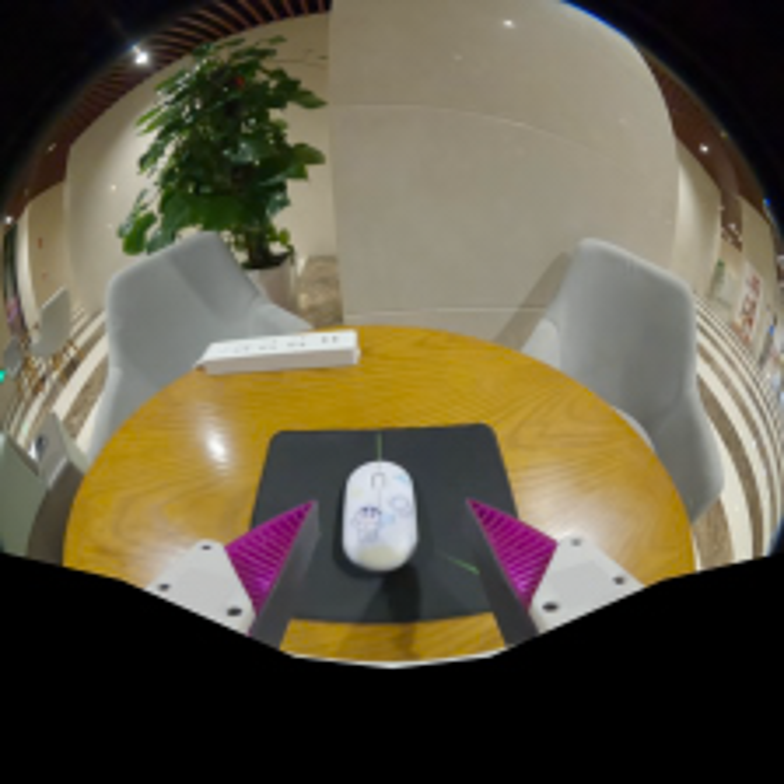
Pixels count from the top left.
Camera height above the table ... 257 mm.
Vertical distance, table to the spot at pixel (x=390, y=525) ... 31 mm.
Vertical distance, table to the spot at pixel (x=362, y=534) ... 32 mm.
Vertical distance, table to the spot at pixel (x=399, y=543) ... 28 mm.
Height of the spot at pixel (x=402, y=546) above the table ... 26 mm.
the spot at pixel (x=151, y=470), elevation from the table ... 0 mm.
